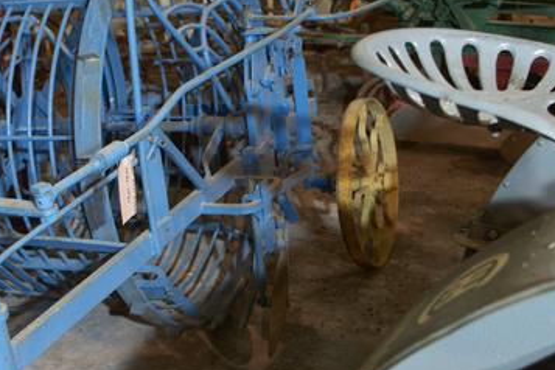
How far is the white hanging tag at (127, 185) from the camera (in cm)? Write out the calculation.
Edge pixels: (125, 157), (129, 223)
Physical span: about 20.3 cm
Apparent span = sqrt((129 - 125)^2 + (223 - 157)^2) = 66 px
Focal length: about 950 px
Distance = focal length * physical span / apparent span = 950 * 20.3 / 66 = 292.2 cm
